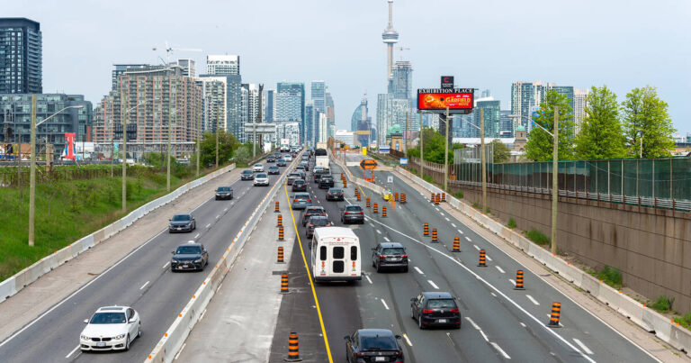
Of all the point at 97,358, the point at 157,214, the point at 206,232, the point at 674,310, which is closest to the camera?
the point at 97,358

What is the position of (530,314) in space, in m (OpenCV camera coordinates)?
(7.66, 5.51, 28.75)

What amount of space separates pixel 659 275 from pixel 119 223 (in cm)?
3749

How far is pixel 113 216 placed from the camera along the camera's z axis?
5538cm

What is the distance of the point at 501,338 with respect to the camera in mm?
24688

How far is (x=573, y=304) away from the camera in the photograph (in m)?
31.2

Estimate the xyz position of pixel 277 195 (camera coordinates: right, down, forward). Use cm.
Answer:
(-769, 153, 7862)

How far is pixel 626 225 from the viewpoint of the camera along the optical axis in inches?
1366

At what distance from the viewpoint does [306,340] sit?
2433 cm

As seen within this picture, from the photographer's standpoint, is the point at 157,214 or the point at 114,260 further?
the point at 157,214

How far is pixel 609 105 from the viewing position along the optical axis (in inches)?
2891

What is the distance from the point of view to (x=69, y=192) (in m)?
62.1

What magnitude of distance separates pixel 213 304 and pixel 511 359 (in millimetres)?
13902

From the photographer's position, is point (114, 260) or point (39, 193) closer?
point (114, 260)

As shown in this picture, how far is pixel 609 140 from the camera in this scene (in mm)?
72188

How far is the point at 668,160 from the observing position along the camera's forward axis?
32.2m

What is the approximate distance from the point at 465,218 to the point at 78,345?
43774 mm

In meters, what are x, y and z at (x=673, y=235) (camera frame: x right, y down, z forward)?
(13.98, 2.30, 29.59)

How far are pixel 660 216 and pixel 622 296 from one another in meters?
4.35

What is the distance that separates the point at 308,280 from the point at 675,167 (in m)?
18.4

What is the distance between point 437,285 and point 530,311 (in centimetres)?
602

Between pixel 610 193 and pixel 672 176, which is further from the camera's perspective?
pixel 610 193

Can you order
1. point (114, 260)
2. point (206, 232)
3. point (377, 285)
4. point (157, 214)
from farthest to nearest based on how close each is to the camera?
1. point (157, 214)
2. point (206, 232)
3. point (114, 260)
4. point (377, 285)
